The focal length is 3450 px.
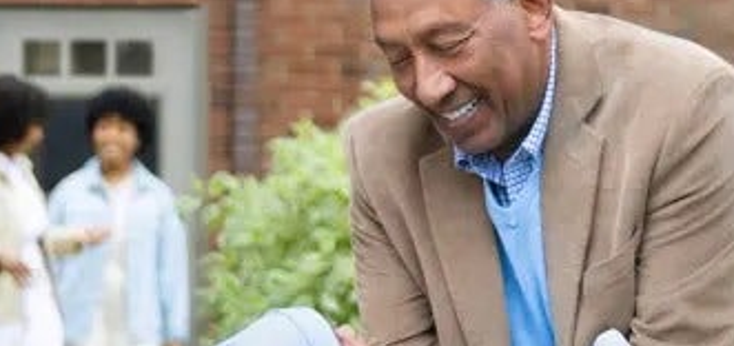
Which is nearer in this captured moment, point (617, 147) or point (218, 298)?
point (617, 147)

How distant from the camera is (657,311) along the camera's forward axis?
12.9 feet

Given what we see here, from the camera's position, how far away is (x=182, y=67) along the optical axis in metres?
15.6

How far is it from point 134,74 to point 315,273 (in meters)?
6.93

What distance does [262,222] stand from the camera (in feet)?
30.2

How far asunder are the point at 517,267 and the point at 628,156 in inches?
7.7

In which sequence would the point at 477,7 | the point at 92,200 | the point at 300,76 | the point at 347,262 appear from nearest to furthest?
1. the point at 477,7
2. the point at 347,262
3. the point at 92,200
4. the point at 300,76

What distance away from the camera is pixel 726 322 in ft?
12.8

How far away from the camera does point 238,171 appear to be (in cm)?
1559

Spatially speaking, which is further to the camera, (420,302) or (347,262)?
(347,262)

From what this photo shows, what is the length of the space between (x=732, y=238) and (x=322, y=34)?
1170cm

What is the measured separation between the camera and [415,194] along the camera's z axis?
408cm

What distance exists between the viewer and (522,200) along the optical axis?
13.2 ft

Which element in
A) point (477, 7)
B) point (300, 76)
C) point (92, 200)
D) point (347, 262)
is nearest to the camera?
point (477, 7)

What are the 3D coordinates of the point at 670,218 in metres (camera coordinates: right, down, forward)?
(0.35, 0.05, 3.95)

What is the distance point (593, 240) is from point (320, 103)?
11.6 m

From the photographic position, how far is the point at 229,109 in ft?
51.2

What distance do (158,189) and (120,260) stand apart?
0.34m

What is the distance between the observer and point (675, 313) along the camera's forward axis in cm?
390

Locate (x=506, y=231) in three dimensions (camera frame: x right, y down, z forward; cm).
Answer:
(16, 7, 405)

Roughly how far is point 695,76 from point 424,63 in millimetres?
427

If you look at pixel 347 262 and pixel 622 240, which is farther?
pixel 347 262

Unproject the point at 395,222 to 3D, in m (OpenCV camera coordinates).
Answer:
(0.03, 0.06, 4.12)
